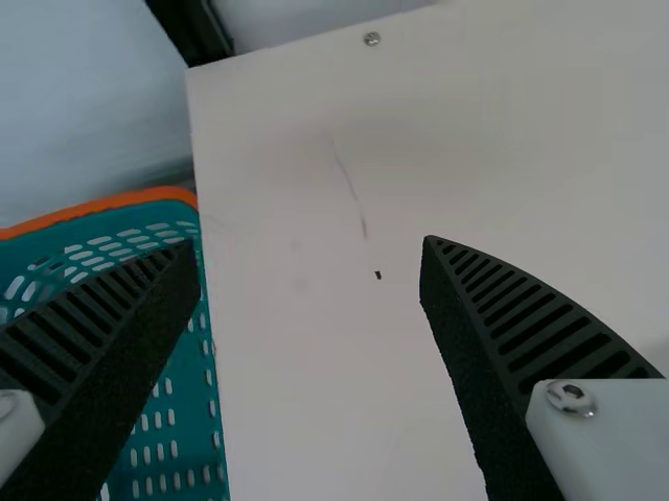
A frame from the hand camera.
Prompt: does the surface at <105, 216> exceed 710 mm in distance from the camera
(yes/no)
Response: No

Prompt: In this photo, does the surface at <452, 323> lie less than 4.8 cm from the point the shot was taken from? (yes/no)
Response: No

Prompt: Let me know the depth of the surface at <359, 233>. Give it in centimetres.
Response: The depth is 30.5 cm.

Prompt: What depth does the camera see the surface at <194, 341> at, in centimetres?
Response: About 52.5 cm.

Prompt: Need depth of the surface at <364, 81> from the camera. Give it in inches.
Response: 13.3 in, roughly.

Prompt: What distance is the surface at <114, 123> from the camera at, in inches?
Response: I'd estimate 19.1 in.

